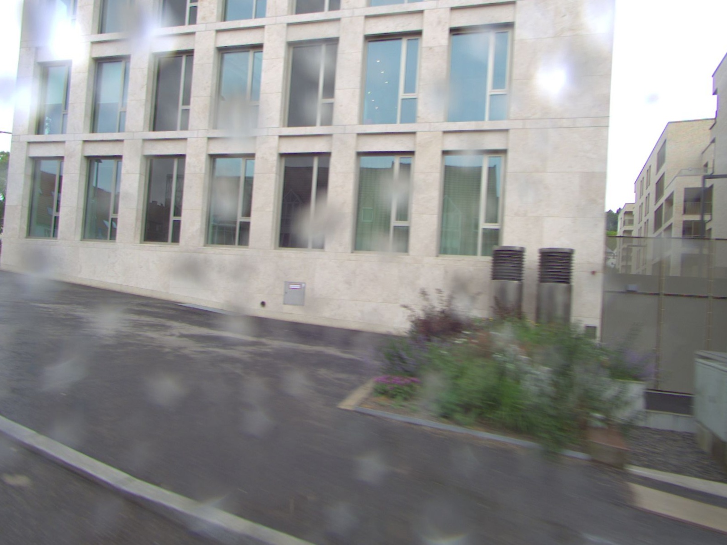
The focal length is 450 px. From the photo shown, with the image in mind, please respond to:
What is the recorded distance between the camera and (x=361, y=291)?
561 inches

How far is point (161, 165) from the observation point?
16.7 metres

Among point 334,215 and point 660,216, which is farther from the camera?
point 660,216

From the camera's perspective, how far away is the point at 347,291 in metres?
14.3

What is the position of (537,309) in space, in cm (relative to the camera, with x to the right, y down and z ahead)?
(493, 102, 1281)

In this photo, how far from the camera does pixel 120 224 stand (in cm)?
1654

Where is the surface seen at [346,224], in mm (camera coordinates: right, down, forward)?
(-541, -1476, 14482)

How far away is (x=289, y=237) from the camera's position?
50.0 feet

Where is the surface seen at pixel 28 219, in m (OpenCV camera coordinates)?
(-13.66, -2.06, 18.01)

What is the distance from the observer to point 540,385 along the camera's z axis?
4.87 meters

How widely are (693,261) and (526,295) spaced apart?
4.24 meters

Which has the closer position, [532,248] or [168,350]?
[532,248]

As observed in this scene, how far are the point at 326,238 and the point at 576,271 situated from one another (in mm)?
7613

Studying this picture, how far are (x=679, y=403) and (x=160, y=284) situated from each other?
52.1 feet

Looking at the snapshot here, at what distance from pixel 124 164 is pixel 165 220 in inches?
103

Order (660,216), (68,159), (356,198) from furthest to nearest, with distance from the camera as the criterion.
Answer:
(660,216), (68,159), (356,198)

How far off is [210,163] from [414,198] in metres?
7.56

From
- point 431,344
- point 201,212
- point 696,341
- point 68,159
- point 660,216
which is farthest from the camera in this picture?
point 660,216

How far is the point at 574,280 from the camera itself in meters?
12.8

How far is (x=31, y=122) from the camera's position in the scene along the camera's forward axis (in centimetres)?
1802

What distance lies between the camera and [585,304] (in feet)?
41.7

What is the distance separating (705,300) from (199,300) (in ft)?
49.9

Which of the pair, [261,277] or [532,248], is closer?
[532,248]
